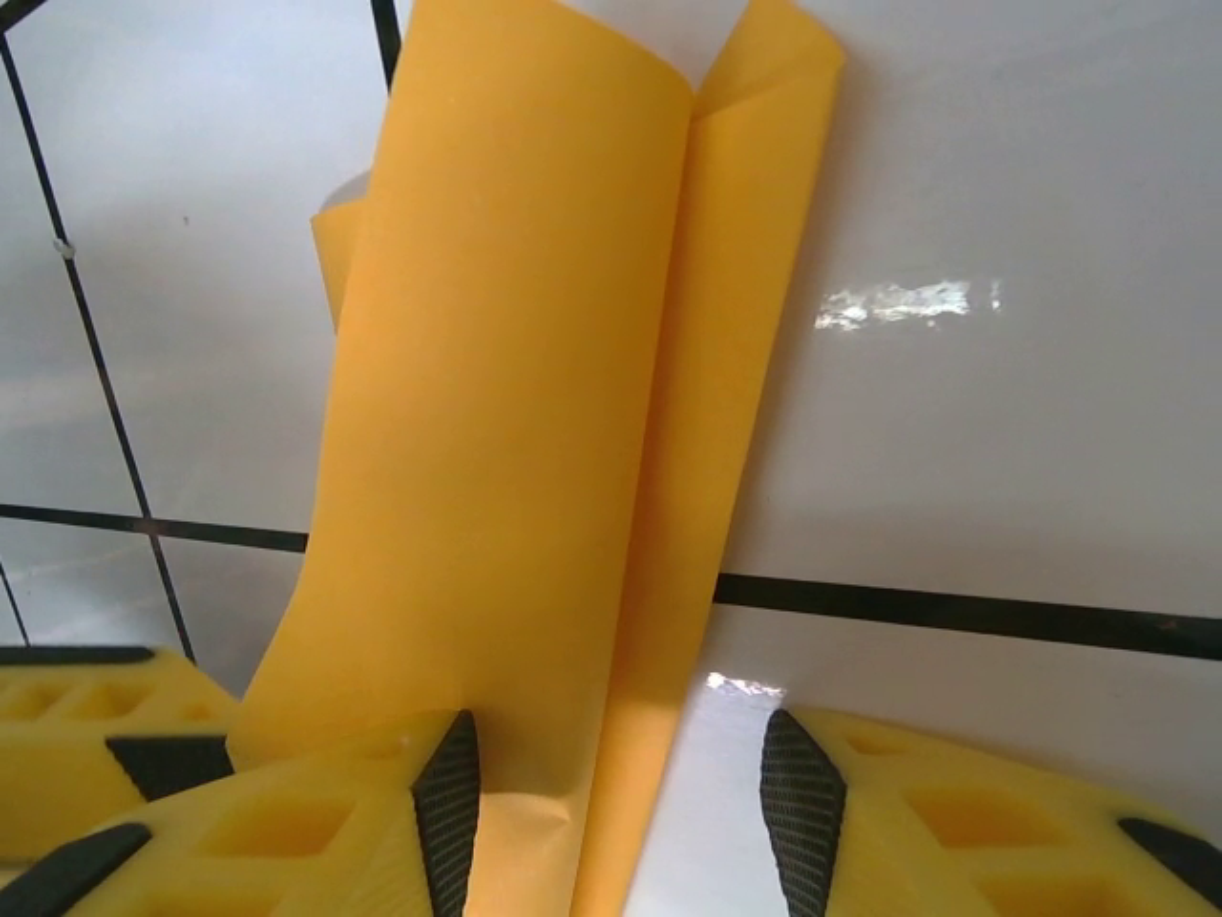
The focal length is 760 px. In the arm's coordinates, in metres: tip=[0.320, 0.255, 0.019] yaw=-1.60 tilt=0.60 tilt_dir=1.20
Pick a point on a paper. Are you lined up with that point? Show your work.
Paper: at (516, 249)
Going straight down, the gripper lands at: (651, 720)
Offset right in the image ≈ -0.008 m
Offset up in the image ≈ 0.059 m
Image right, in the arm's axes = (cos(yaw), sin(yaw)) = (cos(-1.60), sin(-1.60)) = (-0.029, -1.000)
Image up, in the arm's axes = (-sin(yaw), cos(yaw)) = (1.000, -0.029)
Move = offset right * image right + offset up * image up = -0.008 * (-0.029, -1.000) + 0.059 * (1.000, -0.029) = (0.059, 0.006) m
Target = tip + move = (0.320, 0.255) + (0.059, 0.006) = (0.379, 0.261) m
Length of the move = sqrt(0.059^2 + 0.006^2) = 0.059 m
Lined up (within 0.02 m)? 0.059 >= 0.02, so no
